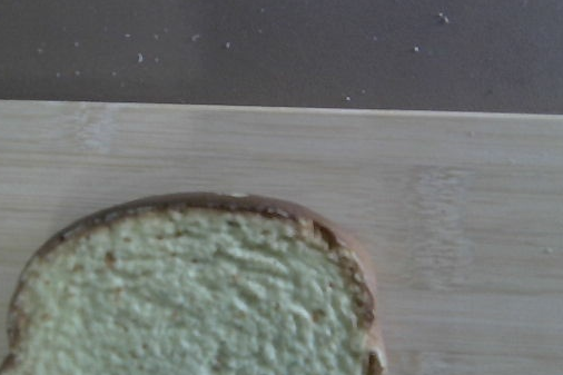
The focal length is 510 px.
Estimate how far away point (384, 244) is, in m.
0.157
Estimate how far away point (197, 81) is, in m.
0.181
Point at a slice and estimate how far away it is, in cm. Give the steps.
Location: (189, 341)
Endpoints: (8, 322), (375, 322)
Size in the image = 375 − 8 = 367 px
Actual size ≈ 10.2 cm
Distance from the camera = focal length × actual size / size in the image = 510 × 10.2 / 367 = 14.2 cm
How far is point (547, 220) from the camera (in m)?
0.154
